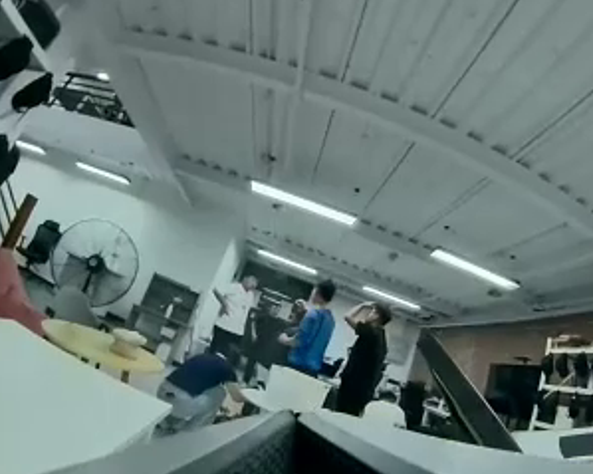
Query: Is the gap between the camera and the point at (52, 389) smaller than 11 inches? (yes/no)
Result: no
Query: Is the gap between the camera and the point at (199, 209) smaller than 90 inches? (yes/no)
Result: no
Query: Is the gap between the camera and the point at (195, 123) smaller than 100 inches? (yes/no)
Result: no
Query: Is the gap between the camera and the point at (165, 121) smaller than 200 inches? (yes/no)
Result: yes
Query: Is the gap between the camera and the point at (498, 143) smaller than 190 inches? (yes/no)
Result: yes
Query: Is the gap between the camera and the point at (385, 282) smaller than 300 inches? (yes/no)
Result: yes
